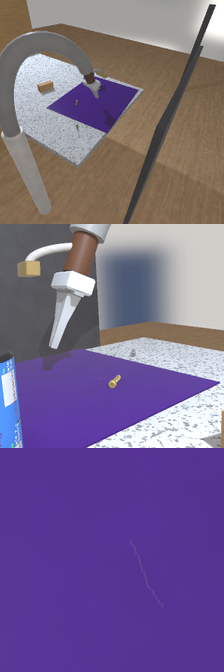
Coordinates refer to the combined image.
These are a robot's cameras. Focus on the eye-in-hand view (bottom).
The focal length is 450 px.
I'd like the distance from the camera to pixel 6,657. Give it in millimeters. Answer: 179 millimeters
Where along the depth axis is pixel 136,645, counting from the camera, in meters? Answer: 0.178 meters
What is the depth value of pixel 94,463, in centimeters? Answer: 19.0 centimeters
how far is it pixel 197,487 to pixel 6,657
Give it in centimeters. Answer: 10.4 centimeters
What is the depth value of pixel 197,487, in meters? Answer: 0.187 meters
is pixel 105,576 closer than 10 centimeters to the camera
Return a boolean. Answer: false
